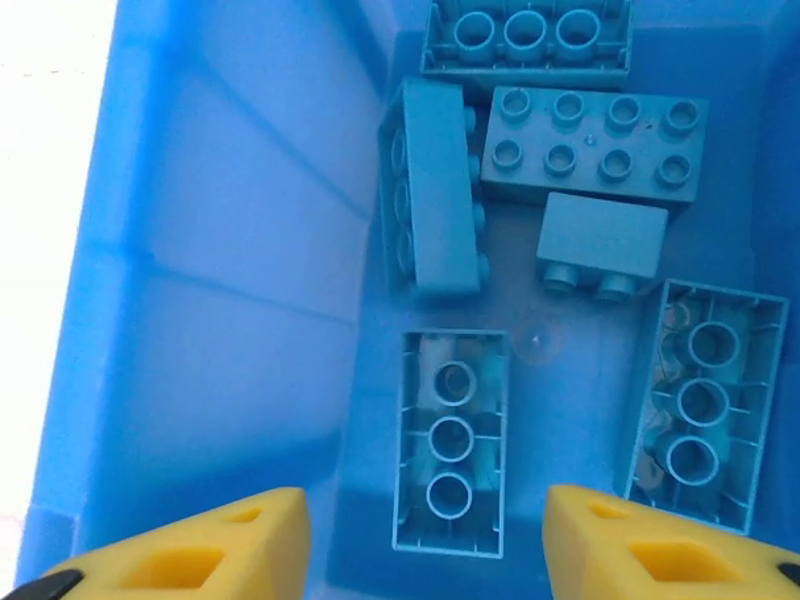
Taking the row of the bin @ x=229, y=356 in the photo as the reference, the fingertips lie below it.
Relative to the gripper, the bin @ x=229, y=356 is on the left.
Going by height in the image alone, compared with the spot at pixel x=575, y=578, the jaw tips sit higher.
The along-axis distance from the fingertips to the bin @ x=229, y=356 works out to 29mm.
